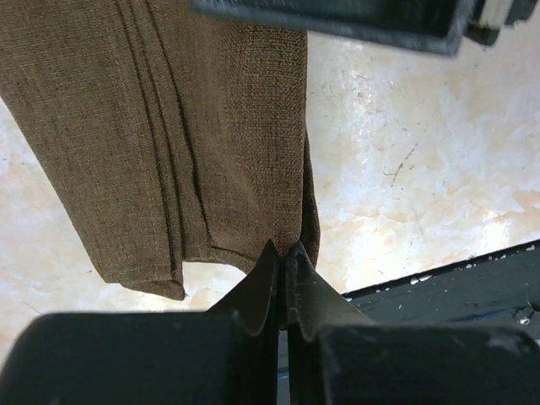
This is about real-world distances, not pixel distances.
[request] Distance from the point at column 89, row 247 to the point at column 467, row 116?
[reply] The distance is about 23.7 cm.
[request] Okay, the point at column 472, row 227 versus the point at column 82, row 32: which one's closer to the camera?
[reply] The point at column 82, row 32 is nearer the lens.
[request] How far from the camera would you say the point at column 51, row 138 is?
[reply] About 17.6 cm.
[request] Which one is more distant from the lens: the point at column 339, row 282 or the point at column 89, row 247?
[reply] The point at column 339, row 282 is deeper.
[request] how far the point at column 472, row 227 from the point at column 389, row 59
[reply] roughly 14.7 cm
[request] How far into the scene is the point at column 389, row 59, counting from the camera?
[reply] Maybe 20.1 cm.
